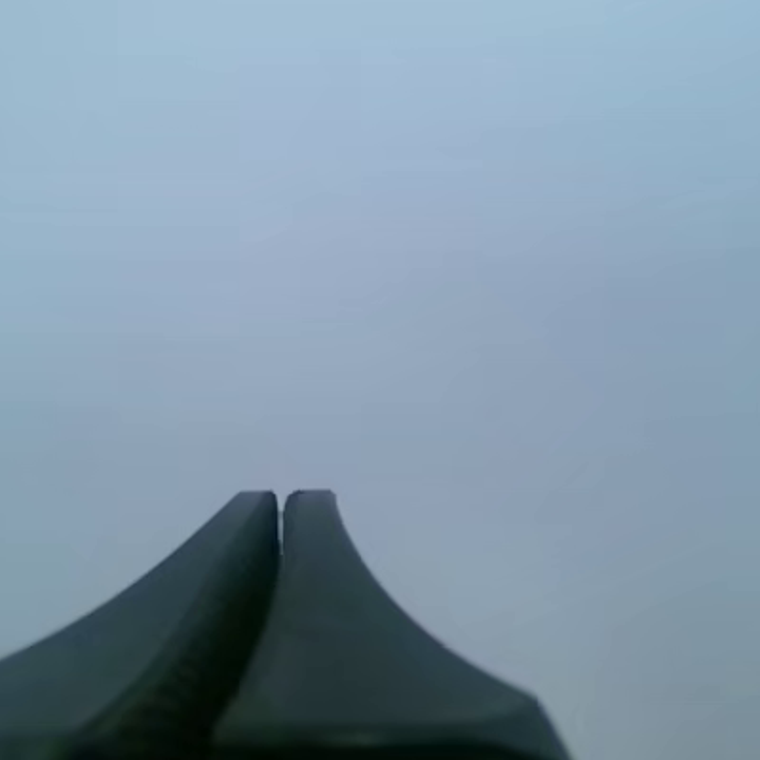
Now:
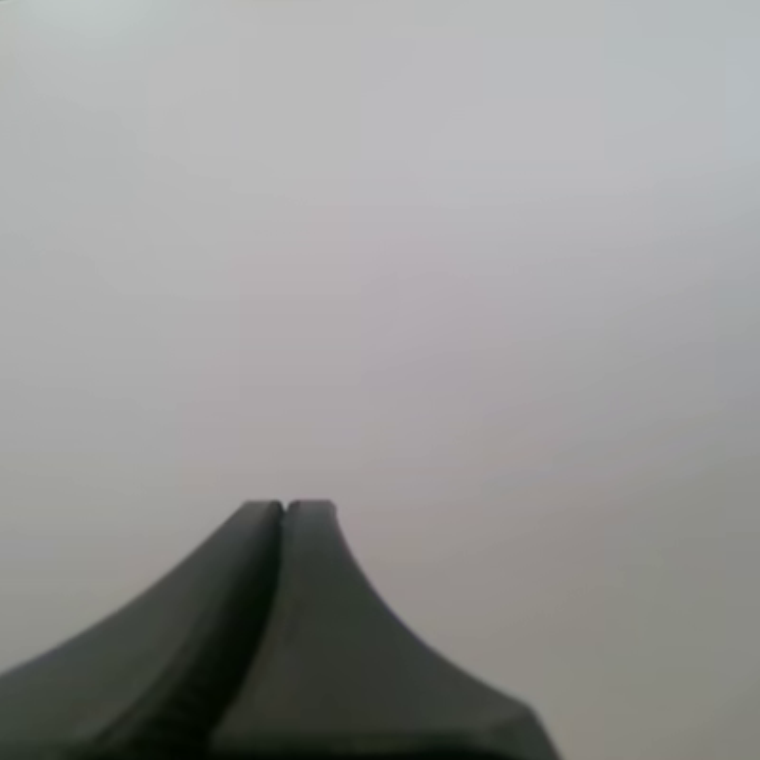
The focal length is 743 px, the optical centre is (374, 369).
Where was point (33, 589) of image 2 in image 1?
out of view
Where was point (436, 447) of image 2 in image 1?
[468, 482]
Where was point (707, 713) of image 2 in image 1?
out of view
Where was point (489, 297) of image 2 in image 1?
[554, 251]
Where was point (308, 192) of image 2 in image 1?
[233, 77]
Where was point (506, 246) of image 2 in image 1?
[586, 162]
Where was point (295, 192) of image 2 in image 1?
[209, 78]
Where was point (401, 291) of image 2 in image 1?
[408, 247]
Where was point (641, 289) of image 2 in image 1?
out of view
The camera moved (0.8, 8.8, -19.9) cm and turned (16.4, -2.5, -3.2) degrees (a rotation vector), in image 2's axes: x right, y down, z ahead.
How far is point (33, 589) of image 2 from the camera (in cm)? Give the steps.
In image 1: out of view, so can't triangulate
Depth by eye ≈ 51.4 cm
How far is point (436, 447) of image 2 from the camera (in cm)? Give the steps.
In image 1: (468, 482)
Lens distortion: small
With the camera's turn undone = (468, 482) rotated by (-16.4, 2.5, 3.2) degrees = (498, 725)
Shift in y = 725 - 447 = 278 px
Pixels from centre = 725 - 369 = 356 px
Depth = (focal length * move down - pixels from centre * move ahead) / shift = (743 * 8.8 - 356 * (-19.9)) / 278 = (6538.4 - (-7084.4)) / 278 = 13622.8 / 278 = 49.0 cm
